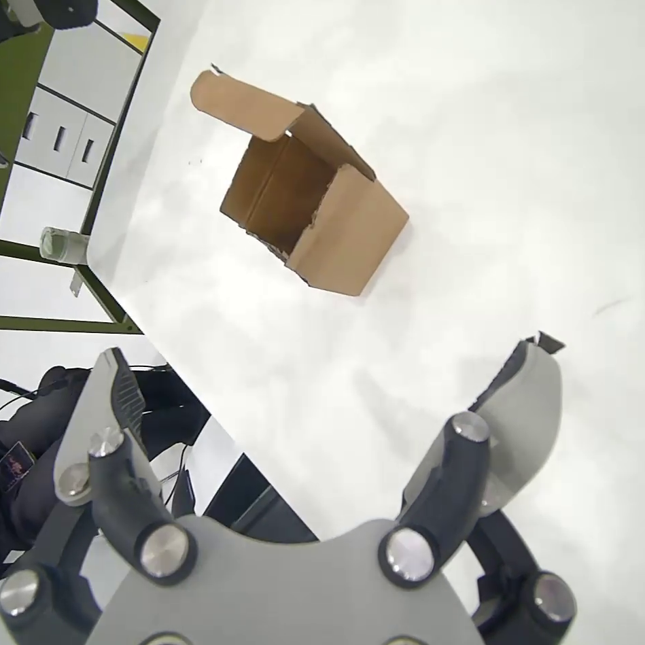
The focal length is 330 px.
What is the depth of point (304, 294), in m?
0.33
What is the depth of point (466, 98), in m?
0.24
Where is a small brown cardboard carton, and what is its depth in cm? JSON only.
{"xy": [300, 191], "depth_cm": 26.0}
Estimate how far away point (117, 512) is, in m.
0.07
